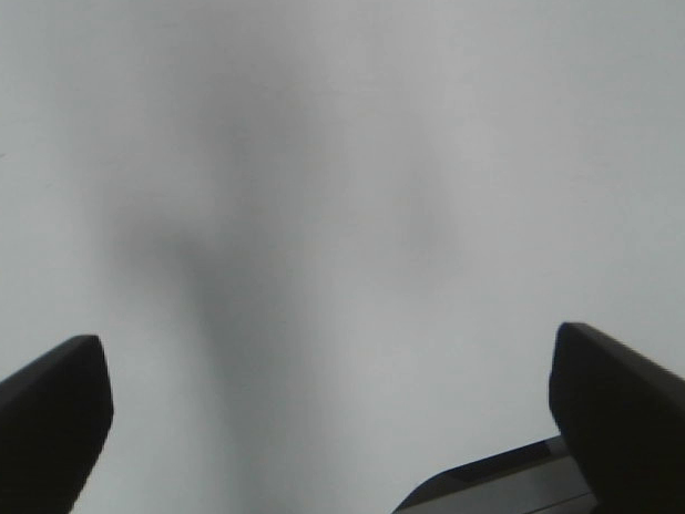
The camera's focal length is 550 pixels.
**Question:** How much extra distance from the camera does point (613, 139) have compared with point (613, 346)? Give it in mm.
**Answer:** 183

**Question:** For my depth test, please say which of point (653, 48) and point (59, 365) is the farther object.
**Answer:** point (653, 48)

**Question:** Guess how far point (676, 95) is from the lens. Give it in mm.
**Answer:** 296

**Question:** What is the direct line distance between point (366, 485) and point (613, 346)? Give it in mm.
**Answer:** 201

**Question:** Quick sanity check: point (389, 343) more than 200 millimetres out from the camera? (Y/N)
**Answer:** Y

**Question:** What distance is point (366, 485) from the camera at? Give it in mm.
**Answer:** 279

